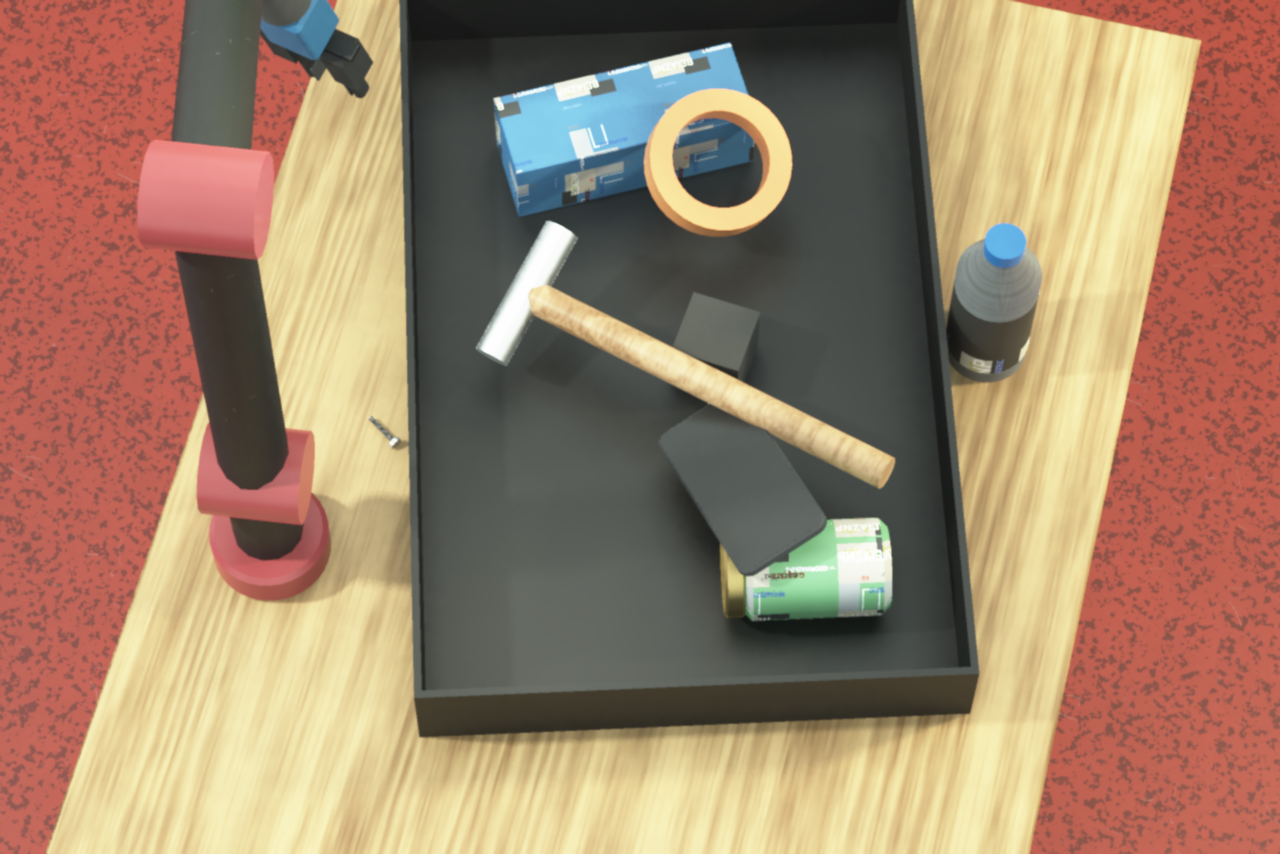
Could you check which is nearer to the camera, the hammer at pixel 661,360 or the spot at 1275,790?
the hammer at pixel 661,360

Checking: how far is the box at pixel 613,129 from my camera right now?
8.9 feet

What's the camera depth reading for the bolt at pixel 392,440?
8.8 feet

